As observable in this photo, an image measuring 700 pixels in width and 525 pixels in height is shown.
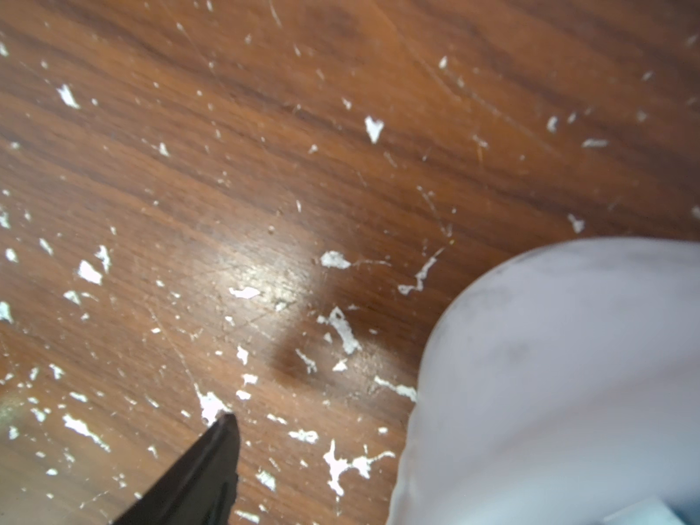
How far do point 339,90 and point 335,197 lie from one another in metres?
0.026

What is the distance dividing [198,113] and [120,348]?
9.6cm

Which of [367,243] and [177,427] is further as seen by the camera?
[177,427]

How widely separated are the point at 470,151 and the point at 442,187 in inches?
0.40

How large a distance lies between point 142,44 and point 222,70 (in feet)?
0.083

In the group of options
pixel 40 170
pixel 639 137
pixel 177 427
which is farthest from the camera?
pixel 177 427

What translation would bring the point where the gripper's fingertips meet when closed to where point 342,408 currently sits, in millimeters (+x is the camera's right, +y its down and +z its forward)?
(2, -1, 13)

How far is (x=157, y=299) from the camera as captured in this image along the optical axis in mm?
106

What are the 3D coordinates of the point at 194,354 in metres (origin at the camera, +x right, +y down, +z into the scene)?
(-0.061, 0.033, 0.111)

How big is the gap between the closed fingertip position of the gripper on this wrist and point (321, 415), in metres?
0.017

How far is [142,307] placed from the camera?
0.109m

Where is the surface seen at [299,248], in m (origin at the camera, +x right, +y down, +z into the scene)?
(-0.016, -0.004, 0.092)

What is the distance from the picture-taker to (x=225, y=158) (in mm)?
87

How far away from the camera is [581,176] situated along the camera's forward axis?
0.248ft

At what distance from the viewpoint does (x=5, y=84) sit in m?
0.090

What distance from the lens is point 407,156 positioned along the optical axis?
79mm

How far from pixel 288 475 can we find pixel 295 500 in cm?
1.4

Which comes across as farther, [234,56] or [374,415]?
[374,415]

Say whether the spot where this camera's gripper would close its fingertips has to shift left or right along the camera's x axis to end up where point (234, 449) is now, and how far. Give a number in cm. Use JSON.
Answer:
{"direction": "left", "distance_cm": 3.4}

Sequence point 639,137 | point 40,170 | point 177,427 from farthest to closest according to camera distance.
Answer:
point 177,427 → point 40,170 → point 639,137

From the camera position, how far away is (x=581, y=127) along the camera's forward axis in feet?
0.238

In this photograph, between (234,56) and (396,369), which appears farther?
(396,369)

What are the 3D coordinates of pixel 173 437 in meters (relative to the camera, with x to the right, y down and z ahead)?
(-0.080, 0.074, 0.128)

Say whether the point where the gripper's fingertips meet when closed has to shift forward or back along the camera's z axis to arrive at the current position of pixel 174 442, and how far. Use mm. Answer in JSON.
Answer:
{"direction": "forward", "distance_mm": 34}

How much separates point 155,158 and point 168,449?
4.79 inches

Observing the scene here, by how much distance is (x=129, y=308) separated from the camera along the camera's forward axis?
0.110m

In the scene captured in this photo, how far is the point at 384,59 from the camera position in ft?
0.242
